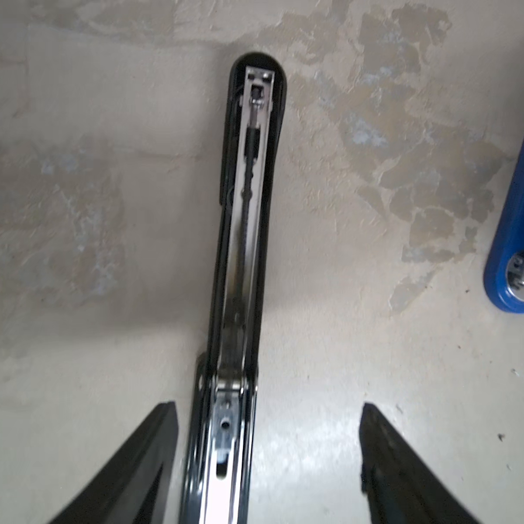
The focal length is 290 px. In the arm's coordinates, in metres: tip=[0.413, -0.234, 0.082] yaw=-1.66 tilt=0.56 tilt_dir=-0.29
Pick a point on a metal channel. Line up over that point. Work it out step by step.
Metal channel: at (228, 428)
Going straight down, the gripper lands at: (251, 379)
Error right in the picture ≈ -0.010 m
Error up in the picture ≈ -0.019 m
Picture right, in the arm's axes = (cos(yaw), sin(yaw)) = (cos(-1.66), sin(-1.66)) = (-0.089, -0.996)
Picture up, in the arm's axes = (-sin(yaw), cos(yaw)) = (0.996, -0.089)
Move = error right × picture right + error up × picture up = -0.010 × (-0.089, -0.996) + (-0.019) × (0.996, -0.089) = (-0.018, 0.012) m
Target = tip + move = (0.413, -0.234) + (-0.018, 0.012) = (0.395, -0.222) m
Distance to move = √((-0.018)² + 0.012²) = 0.022 m
Lined up before moving (within 0.02 m)? 0.022 ≥ 0.02, so no
